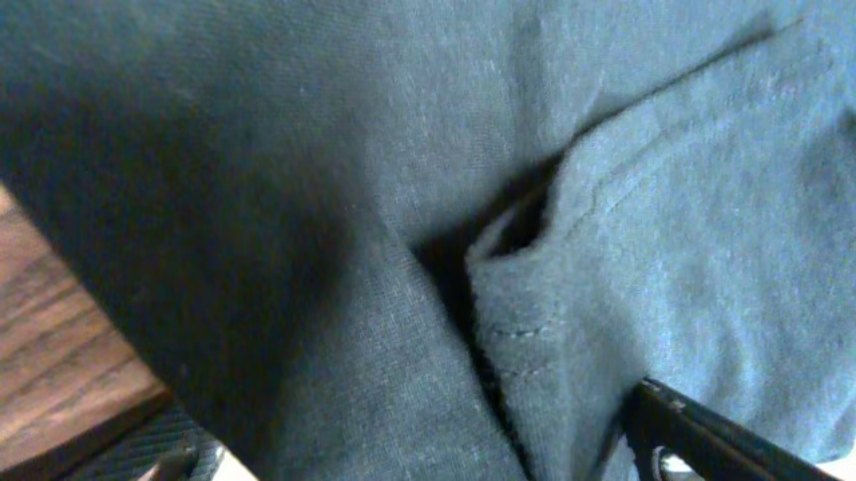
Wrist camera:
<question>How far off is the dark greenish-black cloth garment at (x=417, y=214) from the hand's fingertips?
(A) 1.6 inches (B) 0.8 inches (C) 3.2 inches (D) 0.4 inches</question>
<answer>(A)</answer>
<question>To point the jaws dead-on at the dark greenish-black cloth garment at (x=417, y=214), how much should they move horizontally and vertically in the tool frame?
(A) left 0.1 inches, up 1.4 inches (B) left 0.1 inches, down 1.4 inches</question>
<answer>(A)</answer>
